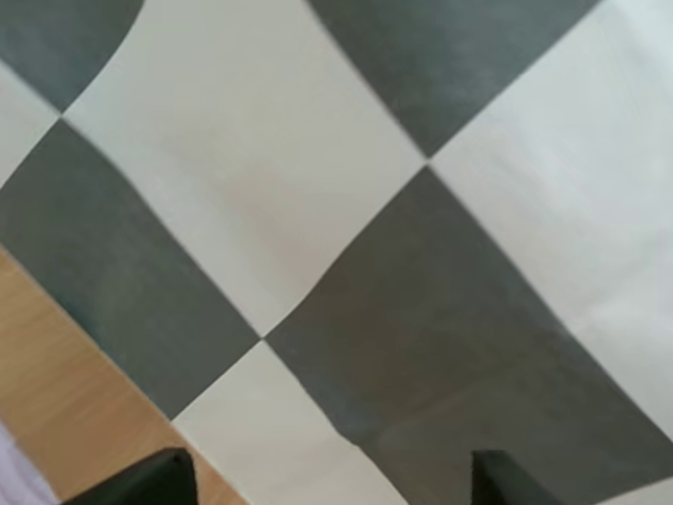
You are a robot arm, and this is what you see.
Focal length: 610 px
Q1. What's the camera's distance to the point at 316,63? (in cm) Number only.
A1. 23.6

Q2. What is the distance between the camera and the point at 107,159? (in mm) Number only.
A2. 322

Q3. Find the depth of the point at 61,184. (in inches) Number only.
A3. 13.2

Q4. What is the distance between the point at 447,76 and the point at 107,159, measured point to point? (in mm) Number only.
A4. 191

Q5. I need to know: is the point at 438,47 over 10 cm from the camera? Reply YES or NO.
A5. YES.

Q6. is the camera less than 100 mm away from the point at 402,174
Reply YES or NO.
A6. NO.

